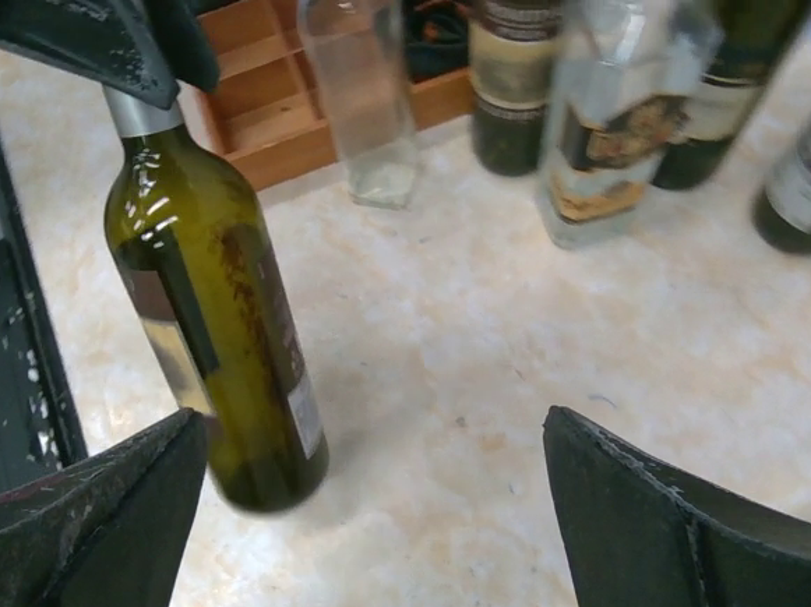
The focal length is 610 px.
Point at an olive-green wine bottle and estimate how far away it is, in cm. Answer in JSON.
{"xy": [183, 216], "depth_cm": 26.0}
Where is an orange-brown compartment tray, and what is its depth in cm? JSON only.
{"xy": [261, 112], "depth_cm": 56.1}
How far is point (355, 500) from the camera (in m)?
0.428
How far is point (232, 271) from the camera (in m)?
0.277
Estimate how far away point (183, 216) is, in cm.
26.0
